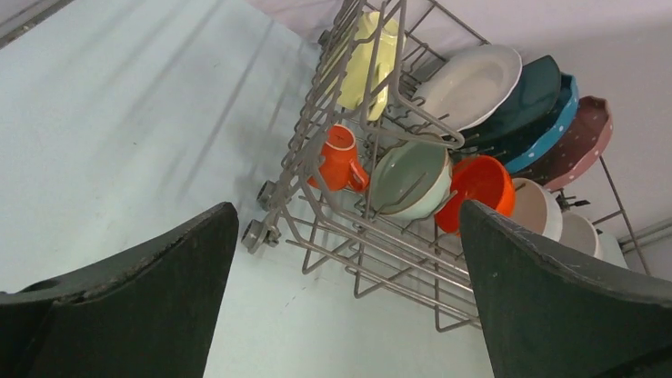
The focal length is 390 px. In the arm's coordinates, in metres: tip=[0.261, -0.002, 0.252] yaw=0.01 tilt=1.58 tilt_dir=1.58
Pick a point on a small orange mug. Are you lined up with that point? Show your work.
Small orange mug: at (343, 173)
Going straight down, the gripper lands at: (176, 343)
Error right in the image ≈ 0.115 m
Error up in the image ≈ 0.172 m
Image right, in the arm's axes = (cos(yaw), sin(yaw)) = (cos(0.01), sin(0.01)) = (1.000, 0.010)
Image up, in the arm's axes = (-sin(yaw), cos(yaw)) = (-0.010, 1.000)
Move = error right × image right + error up × image up = 0.115 × (1.000, 0.010) + 0.172 × (-0.010, 1.000) = (0.113, 0.173) m
Target = tip + move = (0.261, -0.002) + (0.113, 0.173) = (0.374, 0.171) m
Distance to move = √(0.113² + 0.173²) = 0.207 m
Lined up (within 0.02 m)? 0.207 ≥ 0.02, so no
